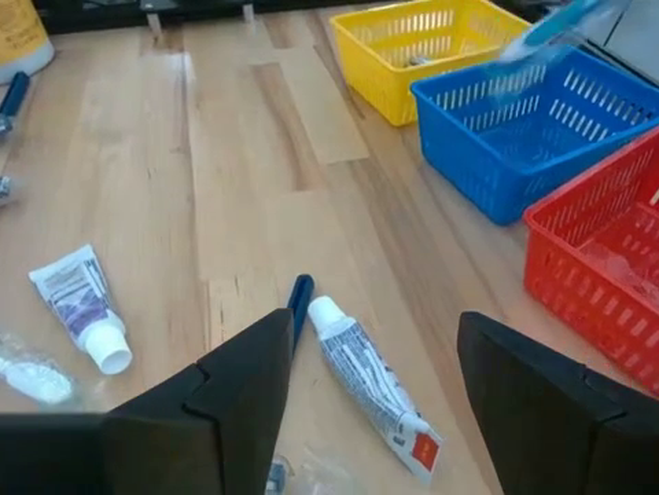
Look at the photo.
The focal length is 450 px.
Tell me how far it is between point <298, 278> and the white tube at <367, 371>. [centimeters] 7.8
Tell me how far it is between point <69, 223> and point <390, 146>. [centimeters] 23.6
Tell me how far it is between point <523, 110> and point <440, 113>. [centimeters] 12.9
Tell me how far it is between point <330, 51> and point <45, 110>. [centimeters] 27.3
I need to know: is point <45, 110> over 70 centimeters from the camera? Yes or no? no
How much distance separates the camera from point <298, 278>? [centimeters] 25.8
